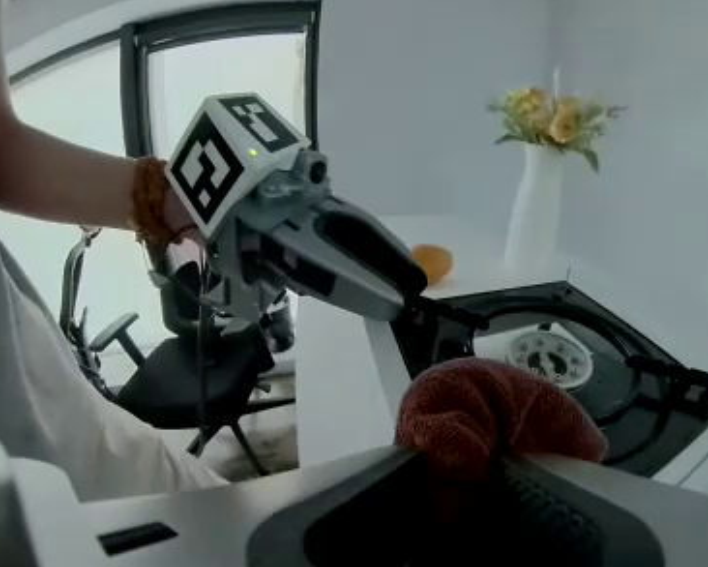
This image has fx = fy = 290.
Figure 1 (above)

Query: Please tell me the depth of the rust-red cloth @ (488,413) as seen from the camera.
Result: about 9.1 cm
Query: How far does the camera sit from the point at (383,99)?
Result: about 111.1 cm
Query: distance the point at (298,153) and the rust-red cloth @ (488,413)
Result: about 21.6 cm
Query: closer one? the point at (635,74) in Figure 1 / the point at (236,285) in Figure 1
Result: the point at (236,285) in Figure 1
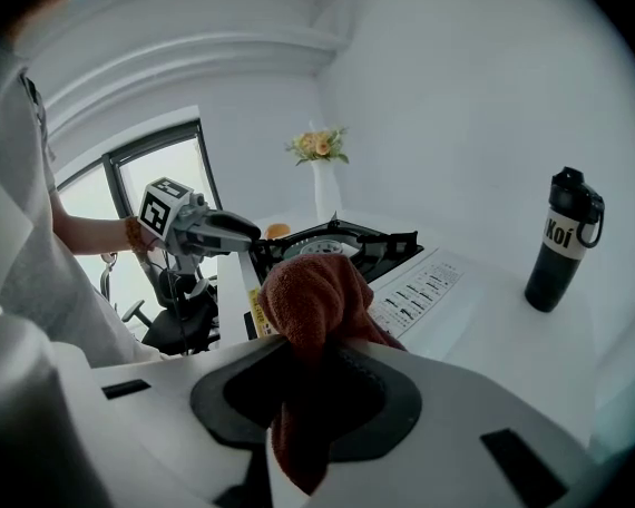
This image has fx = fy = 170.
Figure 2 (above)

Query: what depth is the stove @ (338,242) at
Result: about 27.9 cm
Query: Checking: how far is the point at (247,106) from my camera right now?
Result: about 96.8 cm
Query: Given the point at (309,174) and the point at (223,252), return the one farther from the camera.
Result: the point at (309,174)
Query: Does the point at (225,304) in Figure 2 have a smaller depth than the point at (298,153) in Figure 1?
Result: no
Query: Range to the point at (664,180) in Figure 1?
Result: about 53.9 cm
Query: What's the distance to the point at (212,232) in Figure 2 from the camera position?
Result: about 22.7 cm
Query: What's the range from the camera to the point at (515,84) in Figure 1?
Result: about 108.6 cm
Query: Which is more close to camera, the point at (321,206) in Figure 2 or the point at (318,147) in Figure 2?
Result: the point at (318,147) in Figure 2
